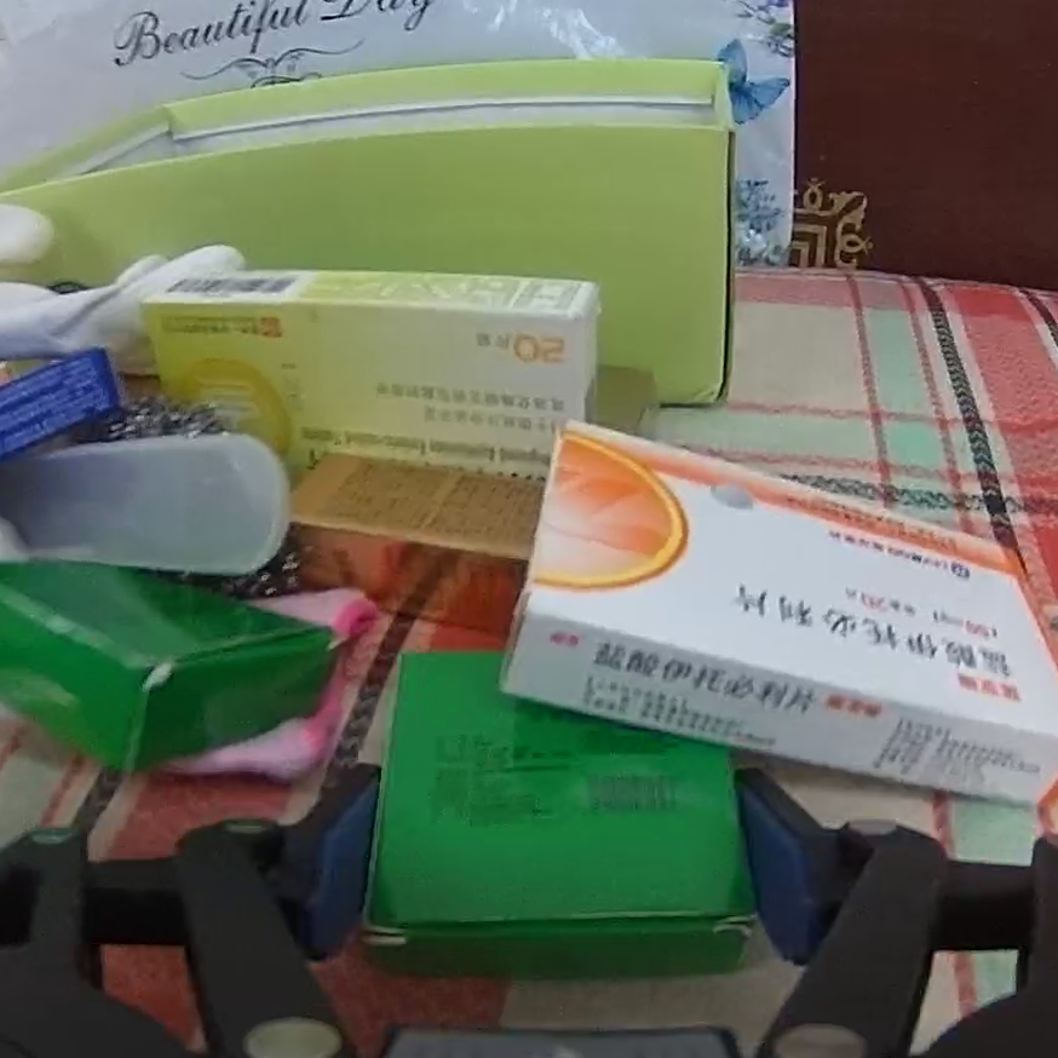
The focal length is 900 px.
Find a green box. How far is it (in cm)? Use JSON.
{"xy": [541, 844], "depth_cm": 12.3}
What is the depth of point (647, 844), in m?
0.122
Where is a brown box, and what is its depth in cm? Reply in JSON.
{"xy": [433, 544], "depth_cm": 19.5}
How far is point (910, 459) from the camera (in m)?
0.253
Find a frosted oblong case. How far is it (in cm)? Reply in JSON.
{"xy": [191, 506], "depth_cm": 16.6}
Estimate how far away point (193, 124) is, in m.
0.380
